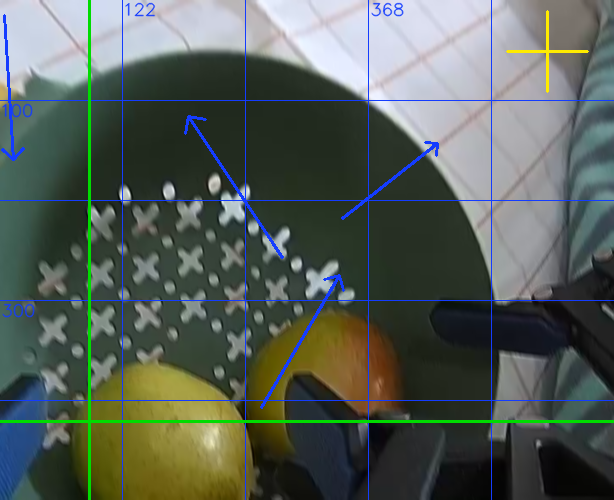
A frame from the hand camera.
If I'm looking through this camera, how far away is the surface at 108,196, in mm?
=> 256
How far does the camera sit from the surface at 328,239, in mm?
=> 292
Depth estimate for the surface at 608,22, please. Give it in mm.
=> 491
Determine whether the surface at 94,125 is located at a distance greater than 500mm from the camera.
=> Nope.
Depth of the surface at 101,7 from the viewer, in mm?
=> 308
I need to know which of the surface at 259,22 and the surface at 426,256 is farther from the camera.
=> surface at 259,22
